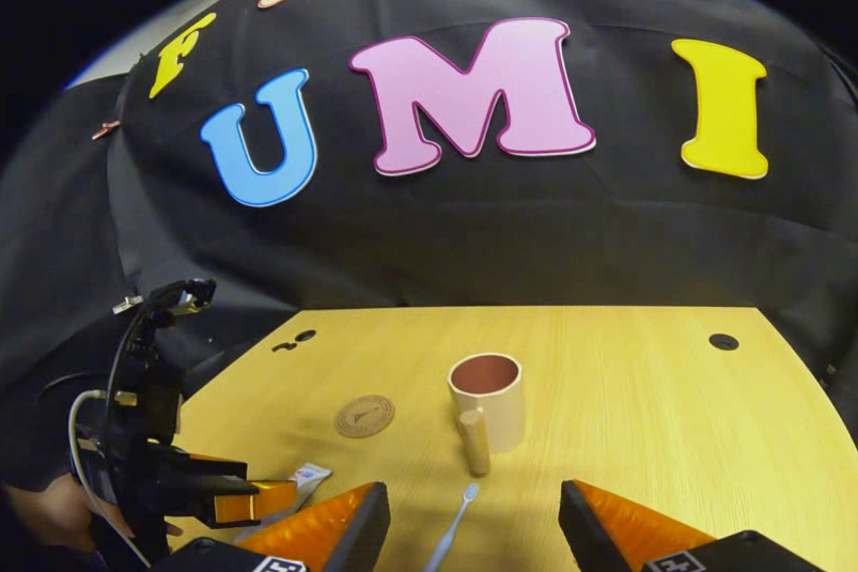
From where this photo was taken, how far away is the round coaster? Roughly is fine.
From the look of it, the round coaster is 476 mm from the camera.
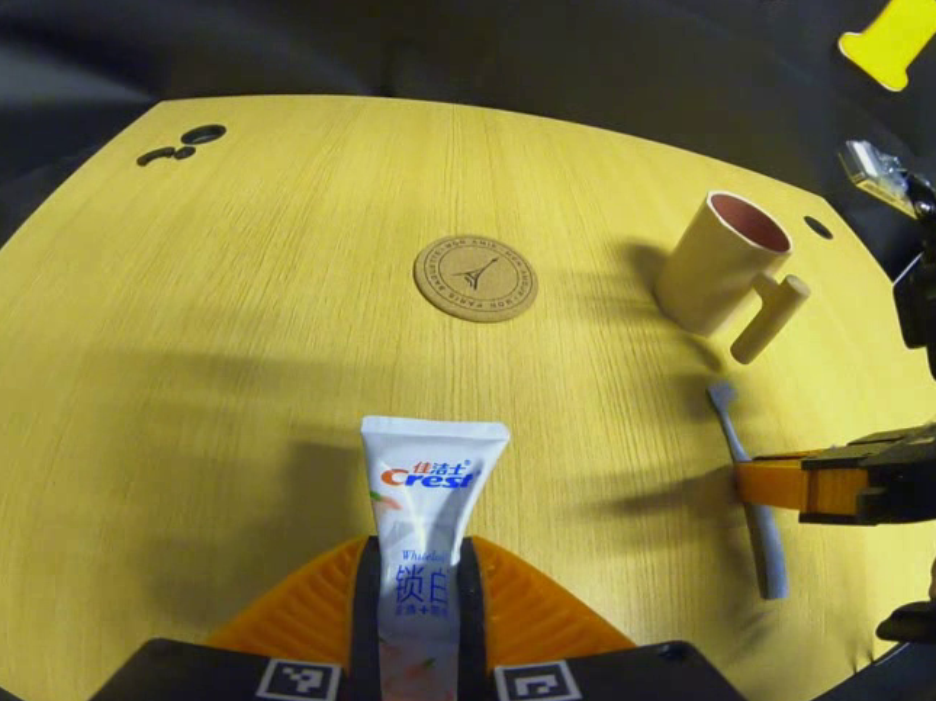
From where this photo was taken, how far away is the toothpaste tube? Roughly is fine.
From the look of it, the toothpaste tube is 136 mm from the camera.
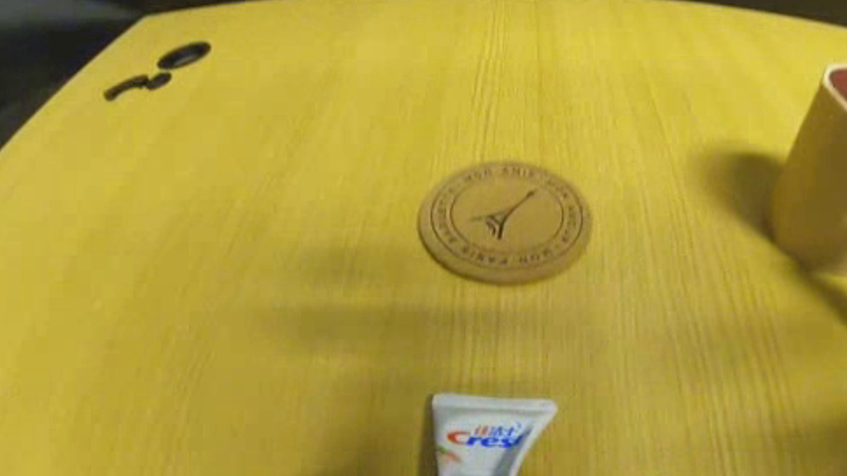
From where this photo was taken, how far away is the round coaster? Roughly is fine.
From the look of it, the round coaster is 297 mm from the camera.
